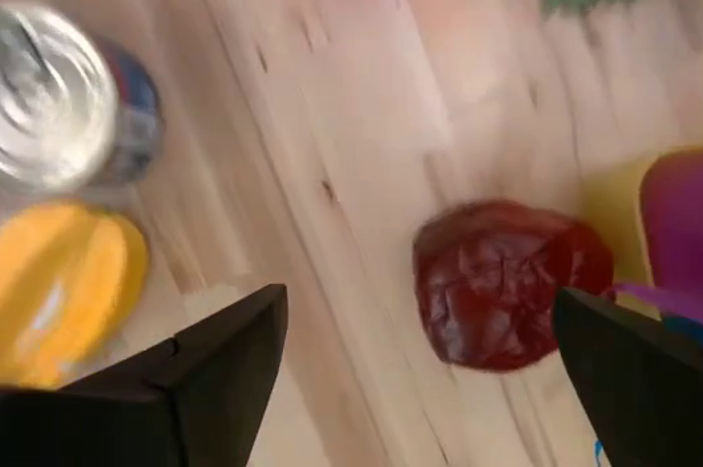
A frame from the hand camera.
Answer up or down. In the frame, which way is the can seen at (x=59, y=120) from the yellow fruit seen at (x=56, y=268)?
up
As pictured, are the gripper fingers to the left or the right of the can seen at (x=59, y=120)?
right
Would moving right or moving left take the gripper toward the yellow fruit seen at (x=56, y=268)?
left
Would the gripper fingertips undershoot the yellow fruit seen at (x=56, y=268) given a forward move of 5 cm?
yes
